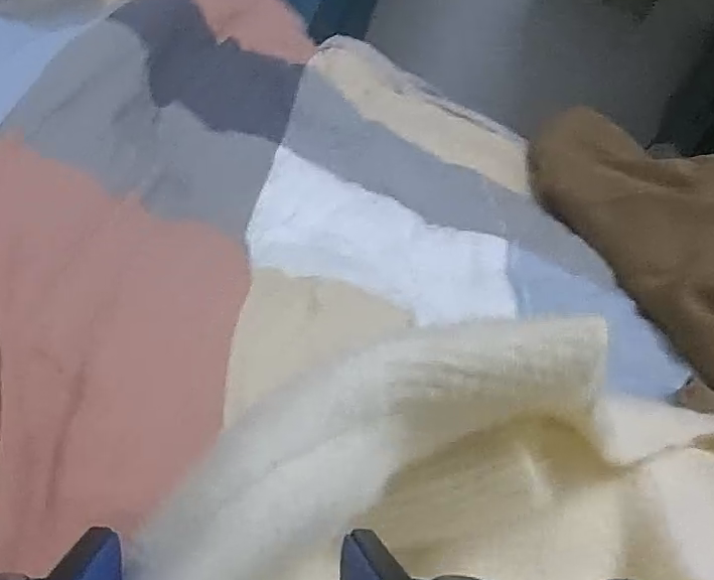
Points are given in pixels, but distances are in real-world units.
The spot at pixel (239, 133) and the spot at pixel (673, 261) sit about 14.0 inches from each other.
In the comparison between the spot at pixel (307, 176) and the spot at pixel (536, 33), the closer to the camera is the spot at pixel (307, 176).
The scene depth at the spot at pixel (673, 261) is 22.9 inches.
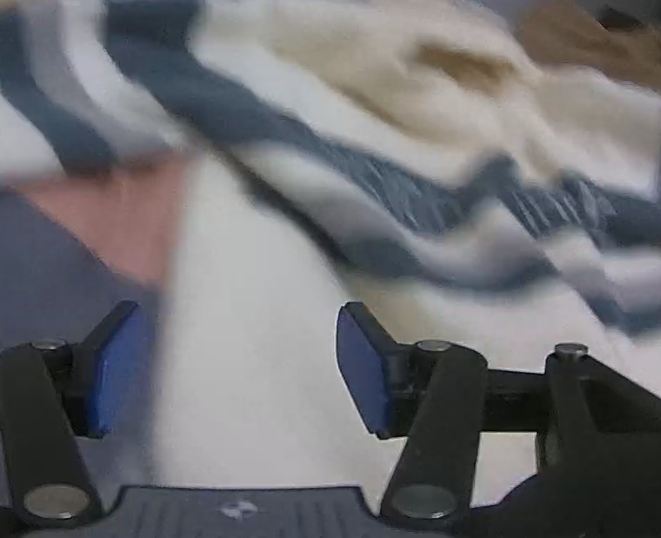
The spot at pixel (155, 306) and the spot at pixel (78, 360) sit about 9.8 inches from each other.
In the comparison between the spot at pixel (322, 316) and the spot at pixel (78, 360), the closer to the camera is the spot at pixel (78, 360).
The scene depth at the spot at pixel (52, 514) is 2.3 inches.
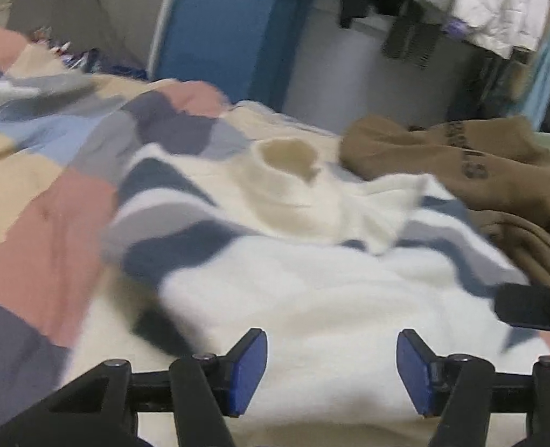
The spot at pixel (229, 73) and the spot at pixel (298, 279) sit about 53.5 inches from each other.
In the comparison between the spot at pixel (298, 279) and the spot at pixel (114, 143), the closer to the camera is the spot at pixel (298, 279).
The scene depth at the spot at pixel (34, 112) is 21.7 inches.
